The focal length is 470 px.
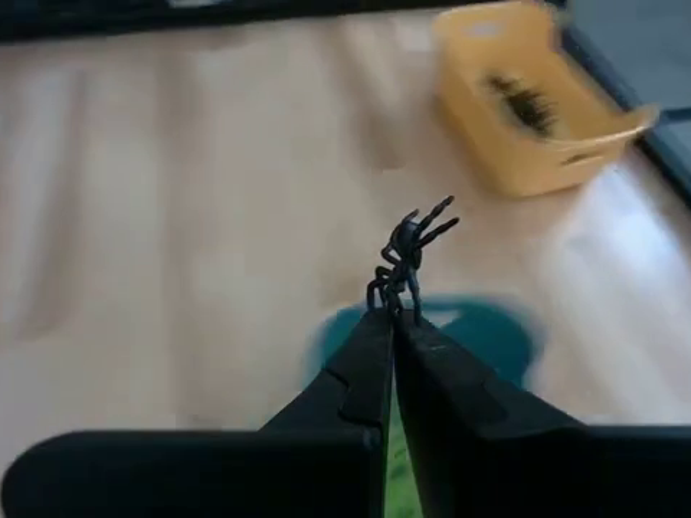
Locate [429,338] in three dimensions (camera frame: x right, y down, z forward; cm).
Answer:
(1.6, 1.5, 8.9)

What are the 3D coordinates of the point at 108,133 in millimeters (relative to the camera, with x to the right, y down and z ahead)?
(-170, -91, 340)

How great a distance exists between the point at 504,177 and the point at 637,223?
0.100m

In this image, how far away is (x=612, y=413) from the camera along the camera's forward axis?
246mm

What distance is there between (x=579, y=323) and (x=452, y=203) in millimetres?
111

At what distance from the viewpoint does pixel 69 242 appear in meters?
0.287

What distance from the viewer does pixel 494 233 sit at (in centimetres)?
30.9

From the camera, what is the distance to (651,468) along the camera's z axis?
0.119ft

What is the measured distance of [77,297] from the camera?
0.267 m

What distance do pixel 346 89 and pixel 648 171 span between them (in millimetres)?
243

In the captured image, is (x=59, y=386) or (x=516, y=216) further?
(x=516, y=216)

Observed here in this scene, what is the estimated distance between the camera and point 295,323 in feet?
0.871

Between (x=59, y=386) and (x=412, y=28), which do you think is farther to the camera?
(x=412, y=28)

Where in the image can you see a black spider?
(411,259)

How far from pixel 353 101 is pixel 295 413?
0.346m

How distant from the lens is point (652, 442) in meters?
0.036

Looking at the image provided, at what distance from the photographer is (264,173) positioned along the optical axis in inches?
12.88

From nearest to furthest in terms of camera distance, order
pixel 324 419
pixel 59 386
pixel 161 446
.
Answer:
1. pixel 161 446
2. pixel 324 419
3. pixel 59 386
